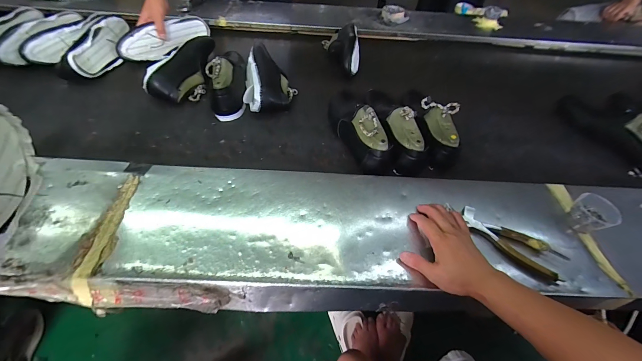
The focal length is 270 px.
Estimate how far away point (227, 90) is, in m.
0.693
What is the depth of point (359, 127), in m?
0.605
